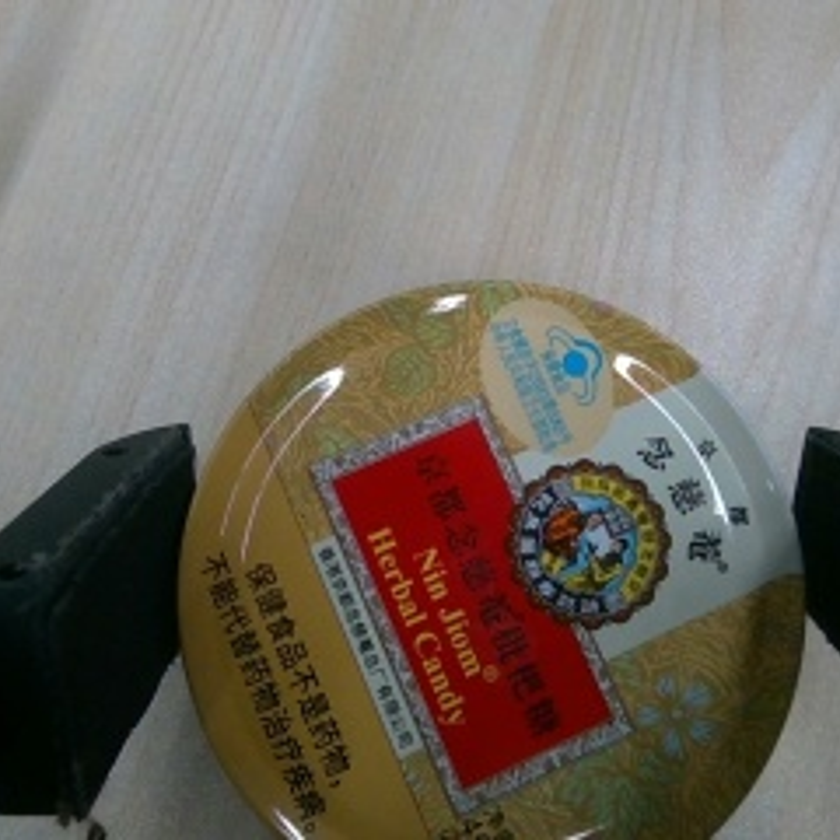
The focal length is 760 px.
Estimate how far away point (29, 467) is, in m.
0.11
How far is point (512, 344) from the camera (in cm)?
9.0
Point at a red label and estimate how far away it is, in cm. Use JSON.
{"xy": [502, 670], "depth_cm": 8.4}
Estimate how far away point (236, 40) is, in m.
0.12
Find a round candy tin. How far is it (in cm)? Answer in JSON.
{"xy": [491, 575], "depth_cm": 8.5}
